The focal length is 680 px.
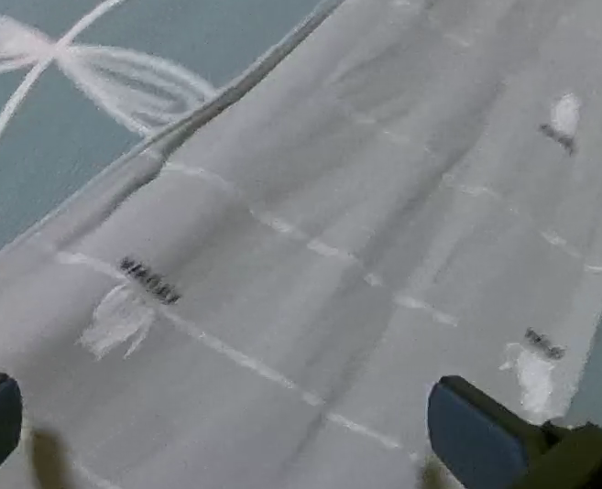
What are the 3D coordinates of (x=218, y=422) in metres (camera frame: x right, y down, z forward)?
(-0.022, 0.049, 0.183)

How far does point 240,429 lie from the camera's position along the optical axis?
0.601 feet

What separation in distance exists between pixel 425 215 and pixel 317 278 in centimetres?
4.5

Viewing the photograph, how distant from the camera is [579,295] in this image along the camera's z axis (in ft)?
0.752

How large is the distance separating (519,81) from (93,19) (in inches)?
6.46

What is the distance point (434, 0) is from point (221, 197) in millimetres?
128

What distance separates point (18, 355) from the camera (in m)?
0.171

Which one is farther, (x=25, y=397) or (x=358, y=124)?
(x=358, y=124)

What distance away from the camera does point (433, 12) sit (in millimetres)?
259

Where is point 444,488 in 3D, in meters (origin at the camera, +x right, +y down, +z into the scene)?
(0.044, 0.072, 0.192)

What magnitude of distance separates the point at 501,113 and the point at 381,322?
0.100m

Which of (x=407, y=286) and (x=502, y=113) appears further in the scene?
(x=502, y=113)

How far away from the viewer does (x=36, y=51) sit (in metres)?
0.210

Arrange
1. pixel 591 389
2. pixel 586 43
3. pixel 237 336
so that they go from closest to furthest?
pixel 237 336 → pixel 591 389 → pixel 586 43

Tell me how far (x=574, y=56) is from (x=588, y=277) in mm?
103

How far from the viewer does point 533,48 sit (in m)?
0.268

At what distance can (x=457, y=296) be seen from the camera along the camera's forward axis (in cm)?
21.6

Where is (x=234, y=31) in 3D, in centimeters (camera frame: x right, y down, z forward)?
(-2.3, -7.5, 23.2)

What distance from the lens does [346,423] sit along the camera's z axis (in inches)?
7.55

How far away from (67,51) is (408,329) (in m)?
0.143

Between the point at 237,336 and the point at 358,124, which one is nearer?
the point at 237,336

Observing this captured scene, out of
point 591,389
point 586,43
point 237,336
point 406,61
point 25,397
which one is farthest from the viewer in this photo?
point 586,43

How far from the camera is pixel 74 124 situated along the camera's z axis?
8.04 inches
